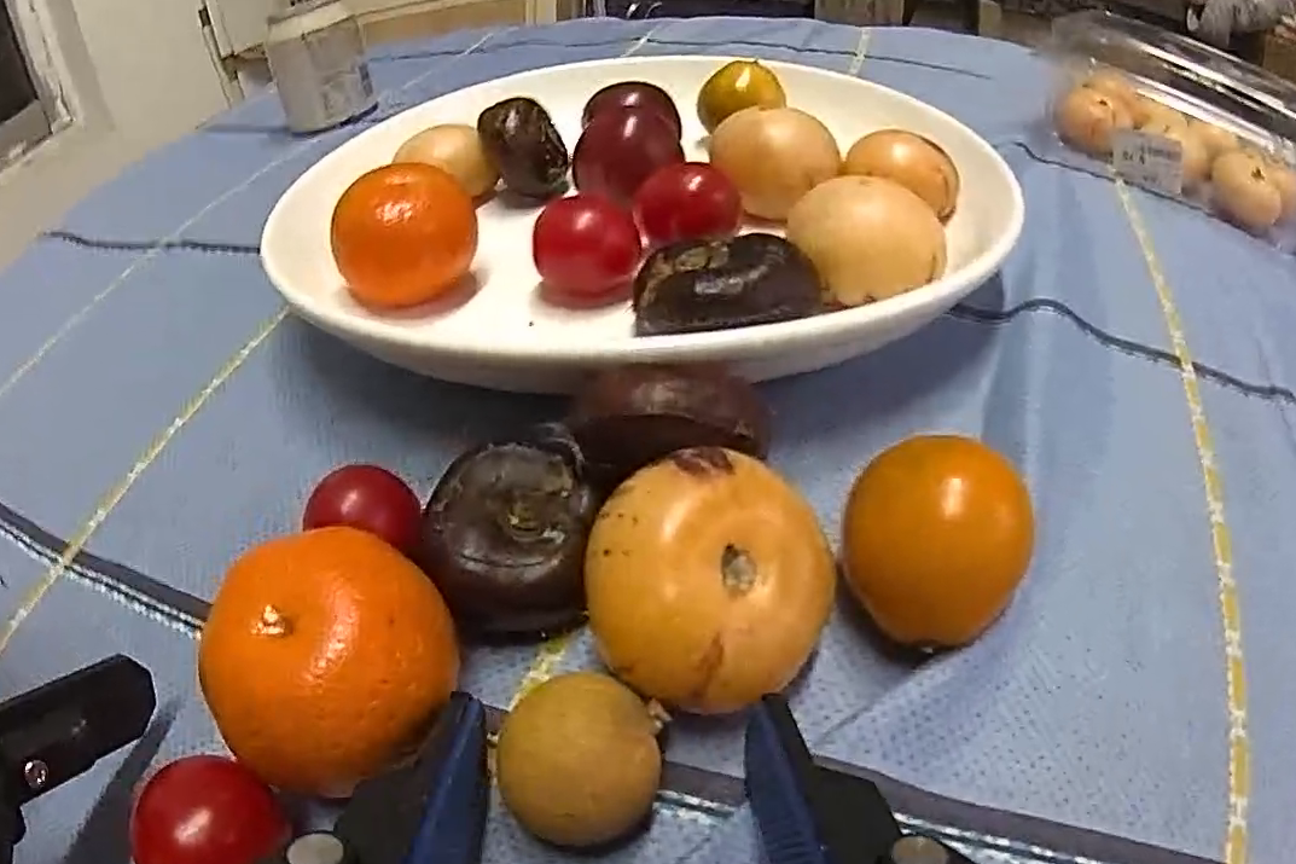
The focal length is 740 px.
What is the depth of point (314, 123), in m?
0.409
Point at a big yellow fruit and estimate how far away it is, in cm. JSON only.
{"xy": [709, 581], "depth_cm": 11.4}
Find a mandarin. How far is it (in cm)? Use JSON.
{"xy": [329, 660], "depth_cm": 10.7}
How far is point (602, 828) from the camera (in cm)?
11.0
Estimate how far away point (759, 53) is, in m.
0.422
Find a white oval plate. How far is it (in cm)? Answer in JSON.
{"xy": [504, 352], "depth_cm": 14.9}
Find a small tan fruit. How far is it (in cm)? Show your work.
Pixel: (582, 759)
Endpoints: (496, 759), (663, 763)
Span in pixels = √((663 − 496)² + (763 − 759)²) = 167 px
Actual span ≈ 2.6 cm
Distance = focal length × actual span ÷ span in pixels = 740 × 2.6 ÷ 167 = 11.5 cm
